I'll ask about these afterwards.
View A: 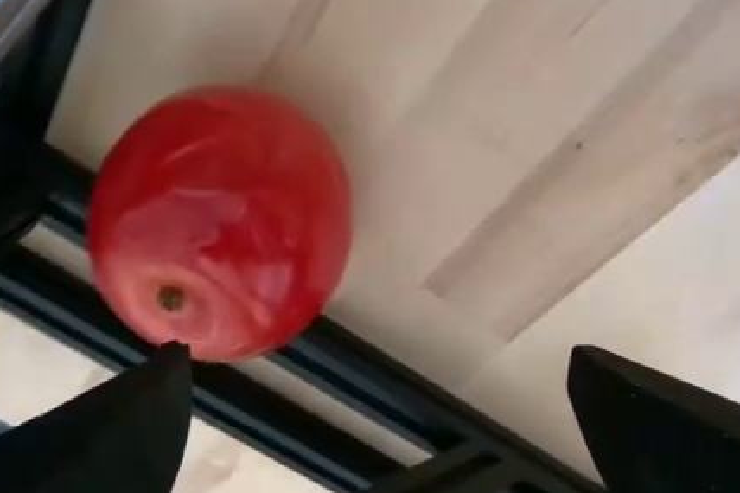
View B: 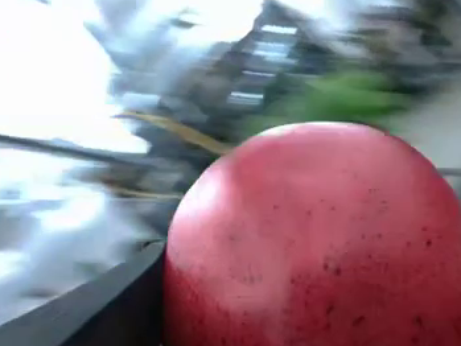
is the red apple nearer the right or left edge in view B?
right
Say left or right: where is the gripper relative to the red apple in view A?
right
